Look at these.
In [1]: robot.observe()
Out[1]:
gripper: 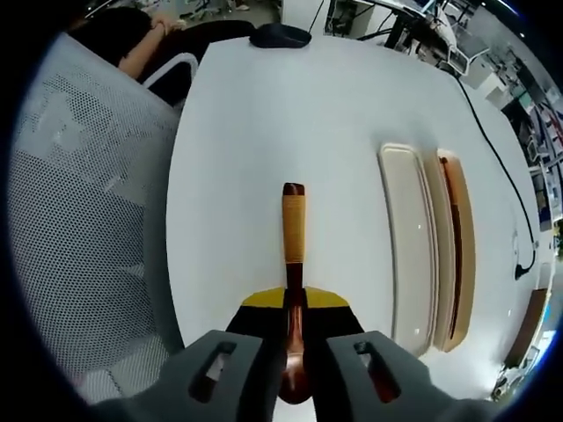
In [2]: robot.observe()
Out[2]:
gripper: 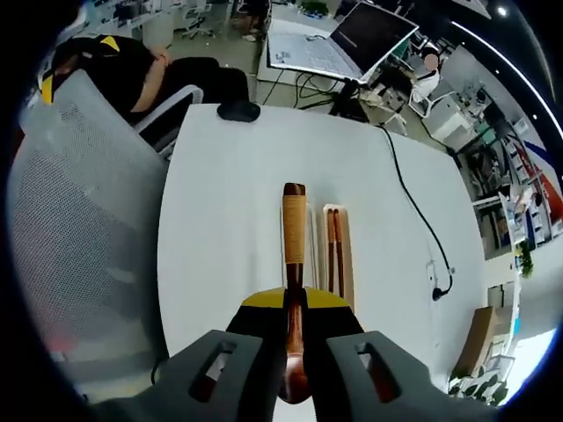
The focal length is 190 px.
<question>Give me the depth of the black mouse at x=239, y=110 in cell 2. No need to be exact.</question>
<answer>roughly 0.36m</answer>
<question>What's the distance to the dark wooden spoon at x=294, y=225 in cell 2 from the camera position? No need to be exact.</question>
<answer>roughly 0.12m</answer>
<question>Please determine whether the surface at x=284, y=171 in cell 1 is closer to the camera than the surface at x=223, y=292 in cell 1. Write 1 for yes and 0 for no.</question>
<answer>0</answer>
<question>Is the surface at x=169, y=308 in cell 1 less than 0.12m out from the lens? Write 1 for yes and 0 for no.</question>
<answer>0</answer>
